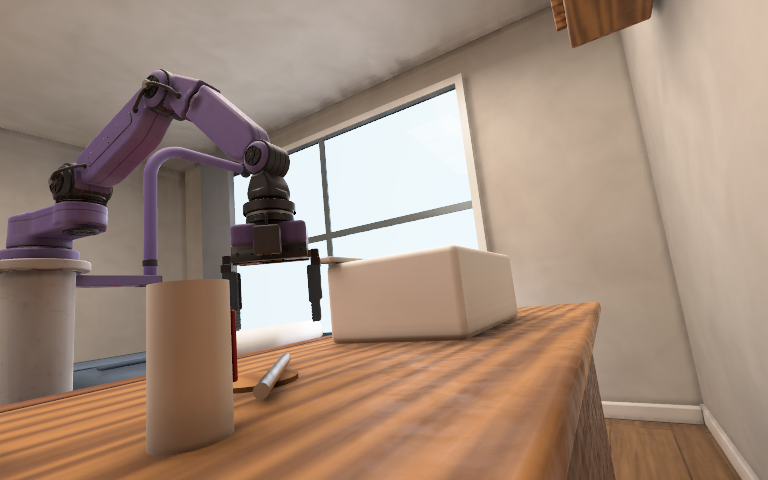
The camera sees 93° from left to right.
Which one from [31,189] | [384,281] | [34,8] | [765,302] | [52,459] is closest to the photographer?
[52,459]

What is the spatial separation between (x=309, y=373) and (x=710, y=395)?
2.22 metres

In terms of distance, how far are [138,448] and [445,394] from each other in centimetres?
24.7

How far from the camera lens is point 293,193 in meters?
3.77

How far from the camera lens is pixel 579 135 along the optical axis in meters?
2.45

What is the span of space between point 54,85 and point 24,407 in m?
3.59

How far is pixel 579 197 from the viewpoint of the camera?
7.931 feet

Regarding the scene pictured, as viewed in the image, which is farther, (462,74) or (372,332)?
(462,74)

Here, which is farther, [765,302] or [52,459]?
[765,302]

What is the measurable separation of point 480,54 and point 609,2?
1665 millimetres

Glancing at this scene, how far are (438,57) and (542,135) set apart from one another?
3.725ft

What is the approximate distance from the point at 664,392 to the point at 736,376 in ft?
3.16

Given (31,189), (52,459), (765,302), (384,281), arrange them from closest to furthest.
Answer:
1. (52,459)
2. (384,281)
3. (765,302)
4. (31,189)

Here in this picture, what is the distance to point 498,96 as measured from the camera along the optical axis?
108.58 inches

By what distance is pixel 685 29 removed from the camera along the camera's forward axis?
1.12 m

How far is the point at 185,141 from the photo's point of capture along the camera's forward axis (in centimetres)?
407.8

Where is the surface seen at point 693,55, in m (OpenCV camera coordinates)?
(0.931, -0.555, 1.099)

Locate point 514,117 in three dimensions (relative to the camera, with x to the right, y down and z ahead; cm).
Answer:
(95.8, -89.9, 268.3)

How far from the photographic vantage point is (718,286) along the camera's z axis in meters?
1.31

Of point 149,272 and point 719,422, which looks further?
point 719,422

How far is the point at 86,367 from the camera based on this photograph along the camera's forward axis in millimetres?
2634

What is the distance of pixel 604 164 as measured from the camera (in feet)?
7.74

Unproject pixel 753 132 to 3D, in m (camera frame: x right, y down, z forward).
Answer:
(0.823, -0.240, 0.814)
